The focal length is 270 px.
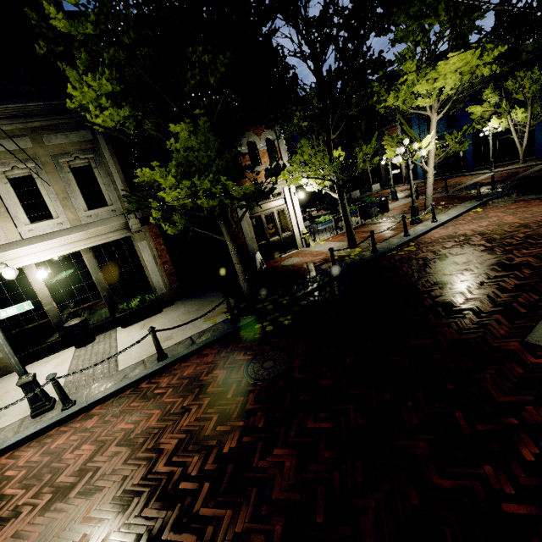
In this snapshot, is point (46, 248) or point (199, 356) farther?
point (46, 248)

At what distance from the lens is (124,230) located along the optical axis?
946 cm

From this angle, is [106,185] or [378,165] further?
[378,165]

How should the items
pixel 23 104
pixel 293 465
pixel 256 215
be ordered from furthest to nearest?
pixel 256 215, pixel 23 104, pixel 293 465

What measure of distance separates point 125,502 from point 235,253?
224 inches

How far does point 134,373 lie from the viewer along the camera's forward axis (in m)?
6.33

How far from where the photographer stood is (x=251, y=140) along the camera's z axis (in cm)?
1208

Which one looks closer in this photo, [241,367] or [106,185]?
[241,367]

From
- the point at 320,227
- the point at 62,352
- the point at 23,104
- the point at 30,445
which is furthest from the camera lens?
the point at 320,227

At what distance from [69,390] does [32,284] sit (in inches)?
165

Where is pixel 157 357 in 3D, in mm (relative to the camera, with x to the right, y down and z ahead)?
(-2768, 2110, 6586)

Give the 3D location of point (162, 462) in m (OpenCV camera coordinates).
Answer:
(-1.58, 2.79, 3.94)

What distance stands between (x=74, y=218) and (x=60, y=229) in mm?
573

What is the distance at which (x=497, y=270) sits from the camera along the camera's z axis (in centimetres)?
665

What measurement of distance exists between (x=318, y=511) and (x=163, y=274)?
9.37 m

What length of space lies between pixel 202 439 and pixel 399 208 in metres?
17.4

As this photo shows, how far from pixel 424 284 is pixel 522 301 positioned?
1.97 metres

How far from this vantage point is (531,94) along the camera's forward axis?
18938mm

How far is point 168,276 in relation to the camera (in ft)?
35.6

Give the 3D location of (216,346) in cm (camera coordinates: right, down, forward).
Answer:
(-137, 190, 680)

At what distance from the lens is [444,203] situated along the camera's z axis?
49.5 feet

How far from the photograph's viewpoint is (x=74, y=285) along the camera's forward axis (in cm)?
910

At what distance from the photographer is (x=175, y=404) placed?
16.8 feet
